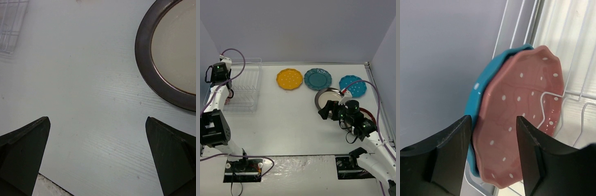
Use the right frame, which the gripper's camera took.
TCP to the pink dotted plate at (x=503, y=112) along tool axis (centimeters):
2.4
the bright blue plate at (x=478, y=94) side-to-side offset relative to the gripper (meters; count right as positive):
-0.015
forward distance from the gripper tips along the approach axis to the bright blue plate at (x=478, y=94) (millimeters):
21
